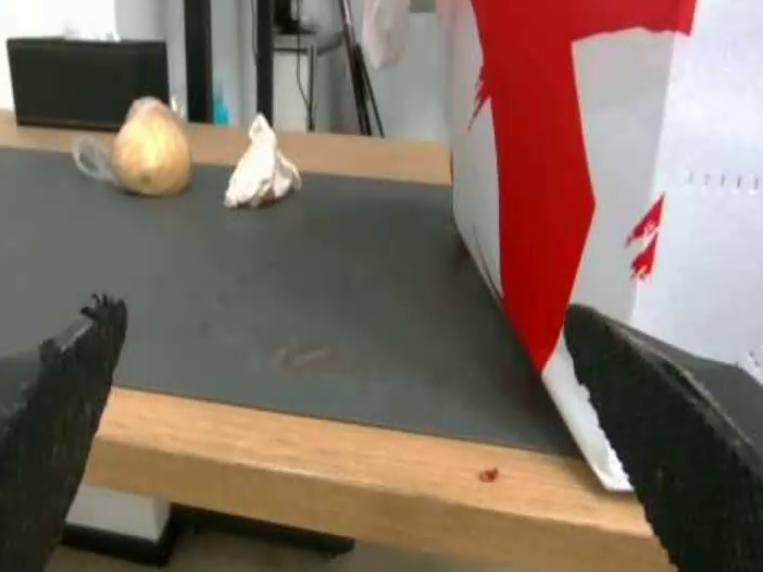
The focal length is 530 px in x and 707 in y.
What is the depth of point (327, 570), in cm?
128.9
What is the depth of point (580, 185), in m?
0.22
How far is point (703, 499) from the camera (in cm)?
8.3
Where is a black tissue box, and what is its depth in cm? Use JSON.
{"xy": [70, 82], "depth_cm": 78.2}
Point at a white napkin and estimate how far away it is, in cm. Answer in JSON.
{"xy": [265, 177], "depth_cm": 50.1}
